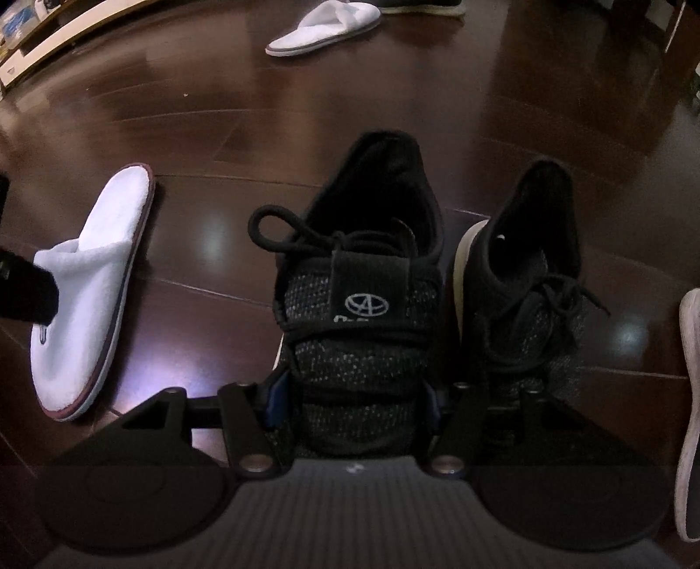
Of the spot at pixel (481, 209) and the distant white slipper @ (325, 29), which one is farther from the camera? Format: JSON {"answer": "distant white slipper @ (325, 29)"}
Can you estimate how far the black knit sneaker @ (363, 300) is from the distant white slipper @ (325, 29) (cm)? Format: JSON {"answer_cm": 53.9}
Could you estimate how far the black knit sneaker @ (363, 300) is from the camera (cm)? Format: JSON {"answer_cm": 12.1}
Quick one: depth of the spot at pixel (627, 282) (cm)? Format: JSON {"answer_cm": 23.9}
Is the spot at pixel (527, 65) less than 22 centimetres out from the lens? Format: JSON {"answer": false}
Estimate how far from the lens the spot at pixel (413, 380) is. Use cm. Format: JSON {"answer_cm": 11.7}
